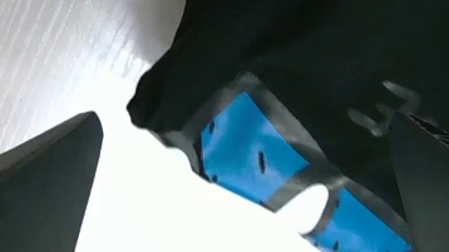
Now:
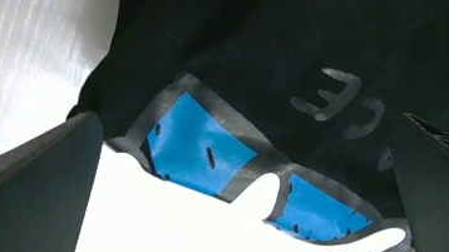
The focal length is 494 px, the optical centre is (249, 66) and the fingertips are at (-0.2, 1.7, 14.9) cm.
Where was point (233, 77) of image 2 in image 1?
[294, 80]
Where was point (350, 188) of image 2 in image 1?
[395, 209]
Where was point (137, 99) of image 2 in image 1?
[196, 94]
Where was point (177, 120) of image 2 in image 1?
[232, 120]
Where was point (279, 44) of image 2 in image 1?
[345, 51]
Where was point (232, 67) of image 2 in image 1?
[295, 70]
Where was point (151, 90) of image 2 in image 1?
[211, 85]
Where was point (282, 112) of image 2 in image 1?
[339, 122]
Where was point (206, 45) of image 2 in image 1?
[271, 45]
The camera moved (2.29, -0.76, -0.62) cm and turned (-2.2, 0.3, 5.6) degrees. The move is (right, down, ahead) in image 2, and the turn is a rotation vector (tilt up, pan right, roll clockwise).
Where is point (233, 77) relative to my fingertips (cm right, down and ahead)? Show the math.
Same point in image 1: (294, 80)
Lens distortion: small
With the camera's turn undone = (294, 80) rotated by (2.2, -0.3, -5.6) degrees = (292, 57)
Disparity in x = 292 - 233 = 59 px
Pixels from centre = 292 - 249 = 43 px
Depth = (focal length × move right - pixels from centre × move ahead) / disparity = (494 × 2.29 - 43 × (-0.62)) / 59 = (1131.26 - (-26.66)) / 59 = 1157.92 / 59 = 19.6 cm
Right of the camera = (x - centre x) × depth / focal length = (233 - 249) × 19.6 / 494 = -0.6 cm
Down from the camera = (y - centre y) × depth / focal length = (77 - 66) × 19.6 / 494 = 0.4 cm
From the fingertips = (right, down, depth) - fingertips = (-0.6, 0.4, 19.6) - (-0.2, 1.7, 14.9) = (-0.4, -1.3, 4.7) cm
Between the fingers? no
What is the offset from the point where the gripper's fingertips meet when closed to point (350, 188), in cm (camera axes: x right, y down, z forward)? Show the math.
Same point in image 1: (395, 209)
Lens distortion: small
With the camera's turn undone = (395, 209) rotated by (2.2, -0.3, -5.6) degrees = (403, 174)
Disparity in x = 403 - 350 = 53 px
Pixels from centre = 403 - 249 = 154 px
Depth = (focal length × move right - pixels from centre × move ahead) / disparity = (494 × 2.29 - 154 × (-0.62)) / 53 = (1131.26 - (-95.48)) / 53 = 1226.74 / 53 = 23.1 cm
Right of the camera = (x - centre x) × depth / focal length = (350 - 249) × 23.1 / 494 = 4.7 cm
Down from the camera = (y - centre y) × depth / focal length = (188 - 66) × 23.1 / 494 = 5.7 cm
From the fingertips = (right, down, depth) - fingertips = (4.7, 5.7, 23.1) - (-0.2, 1.7, 14.9) = (4.9, 4.0, 8.2) cm
Between the fingers? no
